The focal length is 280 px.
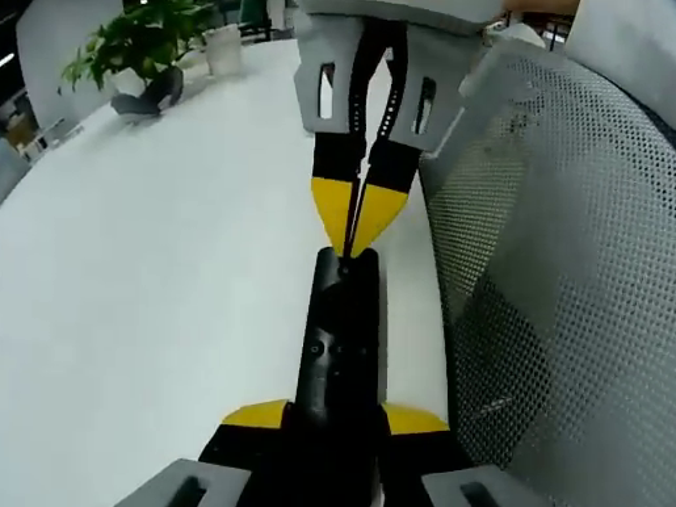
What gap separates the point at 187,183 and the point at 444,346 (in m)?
0.276

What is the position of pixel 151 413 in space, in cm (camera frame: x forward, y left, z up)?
(11.6, 11.0, -9.2)

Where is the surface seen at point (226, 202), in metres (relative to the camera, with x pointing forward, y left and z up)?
(0.230, 0.098, 0.045)

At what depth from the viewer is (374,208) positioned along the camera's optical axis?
139 millimetres

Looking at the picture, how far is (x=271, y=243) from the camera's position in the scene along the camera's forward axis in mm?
197

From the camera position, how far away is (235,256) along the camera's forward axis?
0.622 feet

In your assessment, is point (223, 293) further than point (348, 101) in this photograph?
Yes

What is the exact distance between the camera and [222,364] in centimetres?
14.0

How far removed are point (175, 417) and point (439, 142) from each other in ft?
0.653

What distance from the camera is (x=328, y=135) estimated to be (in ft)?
0.403

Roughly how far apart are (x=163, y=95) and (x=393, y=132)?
58.8 centimetres

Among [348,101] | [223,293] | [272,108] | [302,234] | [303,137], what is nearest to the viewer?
[348,101]

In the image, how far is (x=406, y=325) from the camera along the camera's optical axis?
15.4 cm

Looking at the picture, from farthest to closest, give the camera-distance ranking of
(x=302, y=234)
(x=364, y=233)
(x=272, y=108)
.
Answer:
(x=272, y=108) → (x=302, y=234) → (x=364, y=233)

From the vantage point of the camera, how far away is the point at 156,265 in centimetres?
18.5

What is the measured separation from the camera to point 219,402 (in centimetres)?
12.5

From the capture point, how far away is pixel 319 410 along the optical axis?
10.5 centimetres

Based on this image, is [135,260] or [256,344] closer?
[256,344]

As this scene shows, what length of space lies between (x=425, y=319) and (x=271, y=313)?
93 mm

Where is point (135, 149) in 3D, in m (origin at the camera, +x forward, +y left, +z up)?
(0.335, 0.322, 0.170)

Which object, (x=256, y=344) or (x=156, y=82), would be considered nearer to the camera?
(x=256, y=344)

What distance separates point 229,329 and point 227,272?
0.043 meters

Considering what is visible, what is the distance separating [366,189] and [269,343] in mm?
99
